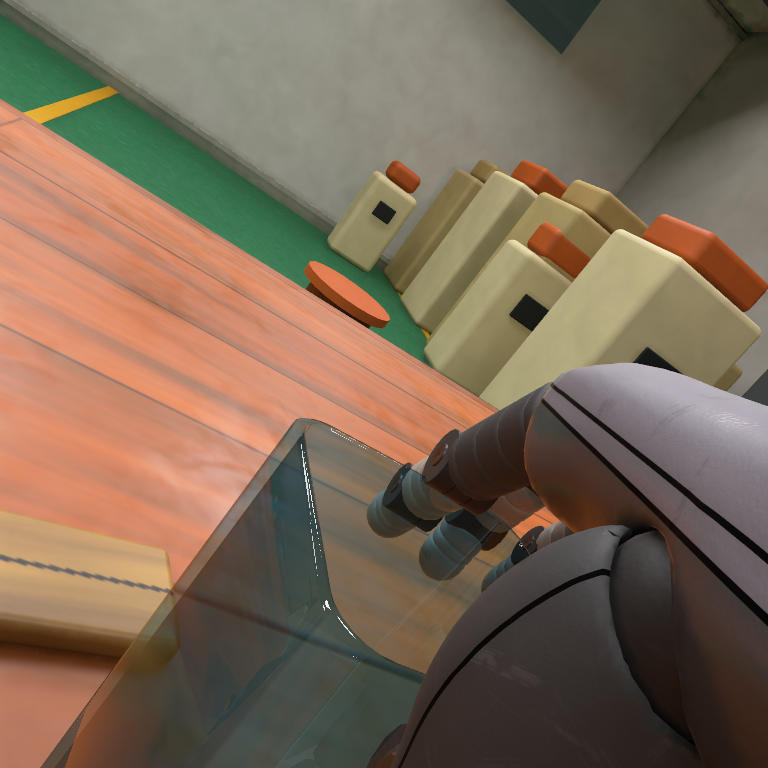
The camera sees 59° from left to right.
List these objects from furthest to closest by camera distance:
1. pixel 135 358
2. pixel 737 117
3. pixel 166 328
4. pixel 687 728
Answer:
1. pixel 737 117
2. pixel 166 328
3. pixel 135 358
4. pixel 687 728

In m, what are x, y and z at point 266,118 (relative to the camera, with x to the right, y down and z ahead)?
(-1.178, -2.663, 6.750)

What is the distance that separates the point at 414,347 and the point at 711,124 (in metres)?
4.32

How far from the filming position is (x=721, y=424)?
0.261ft

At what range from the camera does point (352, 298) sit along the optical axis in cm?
276.3

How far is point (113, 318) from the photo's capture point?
17.26 inches

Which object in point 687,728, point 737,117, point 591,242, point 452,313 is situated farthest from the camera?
point 737,117

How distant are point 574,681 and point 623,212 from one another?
519.9 cm

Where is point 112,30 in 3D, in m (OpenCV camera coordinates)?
(-2.491, -3.243, 6.175)

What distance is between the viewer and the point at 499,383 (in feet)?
14.53

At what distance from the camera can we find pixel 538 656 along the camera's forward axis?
7.3 centimetres

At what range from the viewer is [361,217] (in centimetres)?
650.2

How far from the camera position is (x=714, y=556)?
0.06 m

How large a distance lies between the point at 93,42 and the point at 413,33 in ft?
9.90

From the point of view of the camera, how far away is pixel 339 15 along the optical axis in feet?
21.23

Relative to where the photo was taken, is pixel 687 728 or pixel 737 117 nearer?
pixel 687 728

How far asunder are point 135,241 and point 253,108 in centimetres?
672.3

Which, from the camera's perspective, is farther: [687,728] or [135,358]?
[135,358]

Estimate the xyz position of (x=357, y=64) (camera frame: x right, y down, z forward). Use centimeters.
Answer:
(-26.3, -317.6, 669.0)

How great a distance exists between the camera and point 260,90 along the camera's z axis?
6.63m

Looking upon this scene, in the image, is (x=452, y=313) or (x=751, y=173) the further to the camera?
(x=751, y=173)

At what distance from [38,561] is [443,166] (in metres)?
7.51

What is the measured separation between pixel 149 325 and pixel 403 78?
23.194 ft
